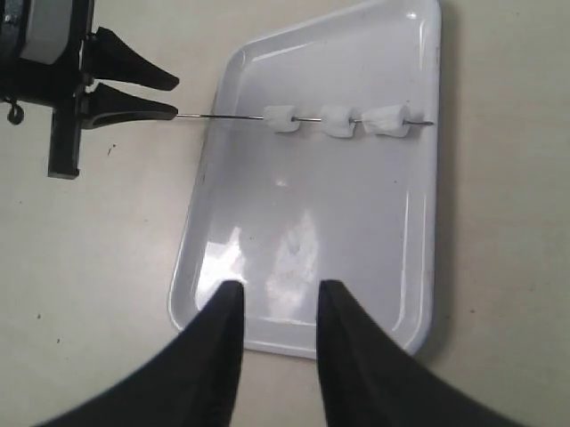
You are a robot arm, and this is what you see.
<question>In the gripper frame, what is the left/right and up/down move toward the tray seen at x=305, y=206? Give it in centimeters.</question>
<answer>1.8 right; 4.3 down</answer>
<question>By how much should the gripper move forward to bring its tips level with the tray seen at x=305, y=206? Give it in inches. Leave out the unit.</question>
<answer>7.2</answer>
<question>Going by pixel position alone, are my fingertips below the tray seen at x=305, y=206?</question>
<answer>yes</answer>
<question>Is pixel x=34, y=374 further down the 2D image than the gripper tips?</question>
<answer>yes</answer>
